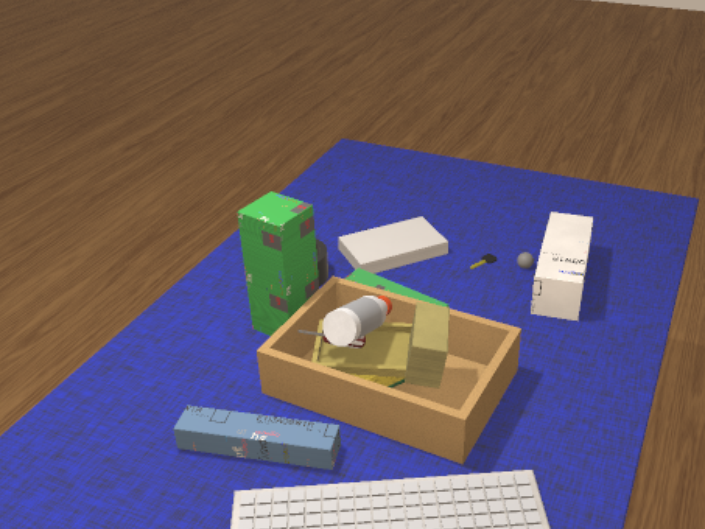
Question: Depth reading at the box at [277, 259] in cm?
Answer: 113.2

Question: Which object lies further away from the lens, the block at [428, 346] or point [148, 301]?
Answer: point [148, 301]

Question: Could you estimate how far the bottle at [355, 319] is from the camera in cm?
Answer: 104.1

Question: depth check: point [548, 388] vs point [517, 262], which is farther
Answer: point [517, 262]

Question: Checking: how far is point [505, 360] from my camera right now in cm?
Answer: 105.7

